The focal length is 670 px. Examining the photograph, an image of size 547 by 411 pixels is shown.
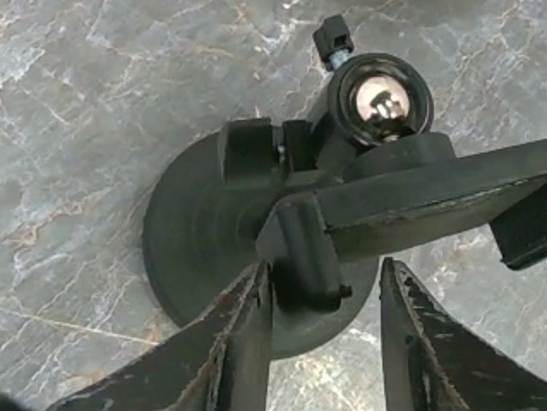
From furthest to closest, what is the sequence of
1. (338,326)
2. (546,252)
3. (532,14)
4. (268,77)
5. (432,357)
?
(532,14) → (268,77) → (338,326) → (546,252) → (432,357)

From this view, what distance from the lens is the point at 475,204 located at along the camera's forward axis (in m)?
0.15

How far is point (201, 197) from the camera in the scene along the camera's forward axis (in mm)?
312

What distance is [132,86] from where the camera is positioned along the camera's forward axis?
1.103 ft

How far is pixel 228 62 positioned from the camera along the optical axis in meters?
0.35

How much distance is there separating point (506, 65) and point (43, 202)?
261 millimetres

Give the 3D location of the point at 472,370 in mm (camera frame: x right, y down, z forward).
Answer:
(26, 21, 85)

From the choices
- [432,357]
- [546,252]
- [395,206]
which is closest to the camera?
[432,357]

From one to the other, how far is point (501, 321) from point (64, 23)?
26.6cm

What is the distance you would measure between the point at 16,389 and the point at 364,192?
0.703 feet

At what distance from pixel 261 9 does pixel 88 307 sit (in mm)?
177

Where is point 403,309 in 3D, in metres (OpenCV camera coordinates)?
(0.022, 0.017, 0.112)

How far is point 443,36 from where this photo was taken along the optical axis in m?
0.38

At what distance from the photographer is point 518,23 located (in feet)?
1.28

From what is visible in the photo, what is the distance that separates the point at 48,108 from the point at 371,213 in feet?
0.76

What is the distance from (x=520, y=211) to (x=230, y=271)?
0.525 ft

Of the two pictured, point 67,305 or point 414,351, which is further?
point 67,305

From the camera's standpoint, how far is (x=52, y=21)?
1.107 ft

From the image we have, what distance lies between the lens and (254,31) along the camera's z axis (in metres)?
0.36

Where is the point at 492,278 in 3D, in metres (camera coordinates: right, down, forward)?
(0.115, 0.038, 0.343)

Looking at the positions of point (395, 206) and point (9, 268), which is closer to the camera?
point (395, 206)

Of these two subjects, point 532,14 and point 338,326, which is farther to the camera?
point 532,14

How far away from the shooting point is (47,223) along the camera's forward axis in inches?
12.29
